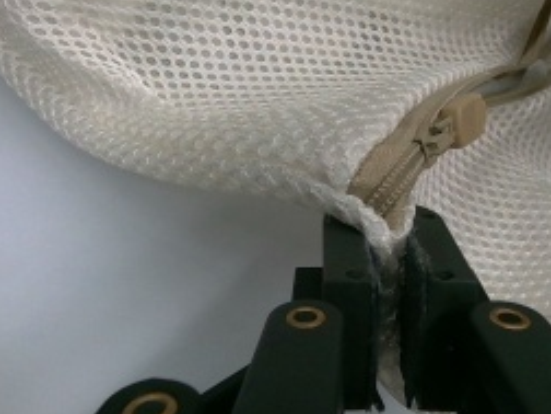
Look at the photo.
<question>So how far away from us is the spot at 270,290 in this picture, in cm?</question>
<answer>That's 15.4 cm.</answer>
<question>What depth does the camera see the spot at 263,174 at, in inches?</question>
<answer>It's 4.0 in away.</answer>
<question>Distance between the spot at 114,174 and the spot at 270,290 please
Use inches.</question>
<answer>About 2.7 in.</answer>
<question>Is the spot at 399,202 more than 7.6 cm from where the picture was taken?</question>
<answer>yes</answer>
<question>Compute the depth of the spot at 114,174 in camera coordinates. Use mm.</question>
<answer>Depth: 174 mm.</answer>
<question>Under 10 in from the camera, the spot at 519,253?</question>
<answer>yes</answer>
